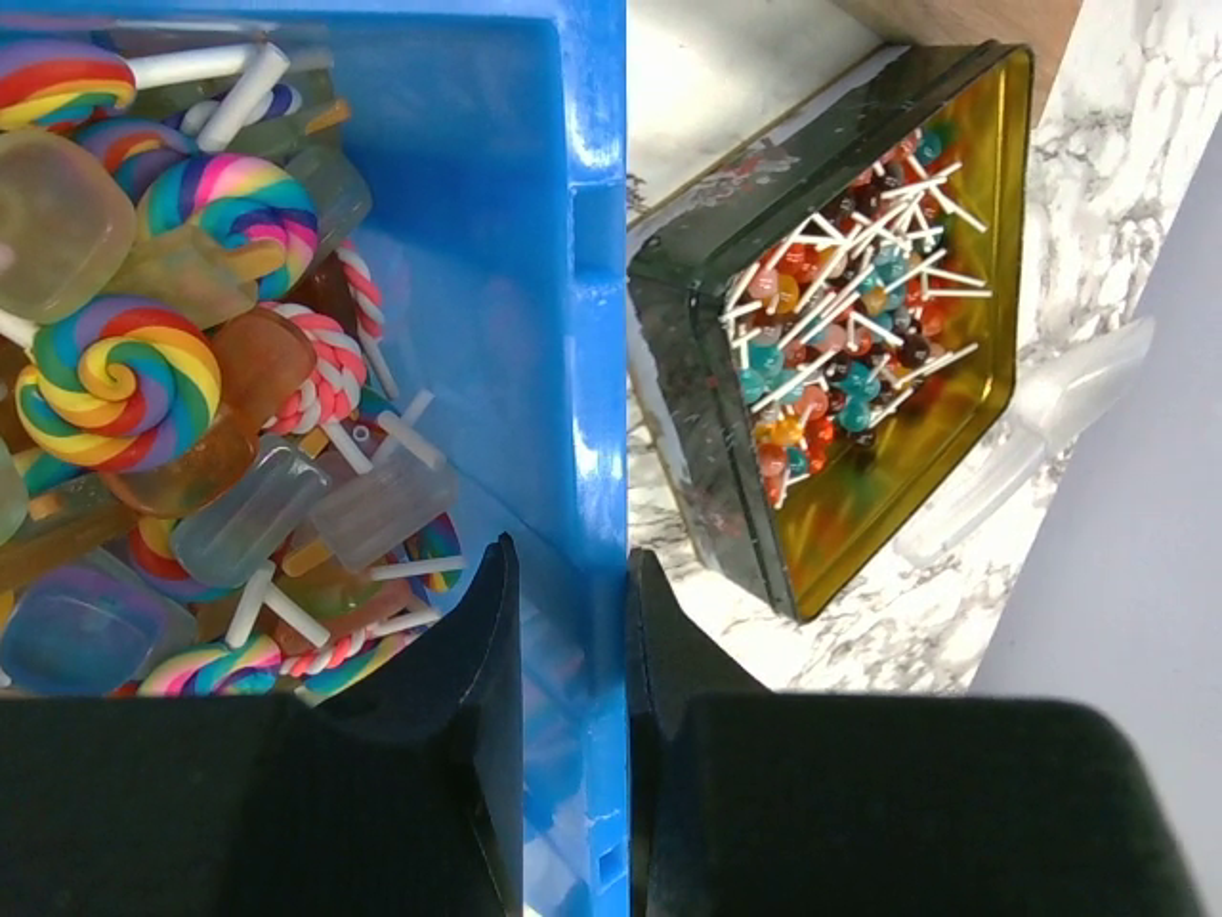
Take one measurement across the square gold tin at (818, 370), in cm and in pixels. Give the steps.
Real size ≈ 20.7 cm
Edges: (804, 620), (836, 86)
Size in pixels = √((836 − 804)² + (620 − 86)²) = 535 px
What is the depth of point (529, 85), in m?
0.09
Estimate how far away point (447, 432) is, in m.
0.14
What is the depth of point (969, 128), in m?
0.29
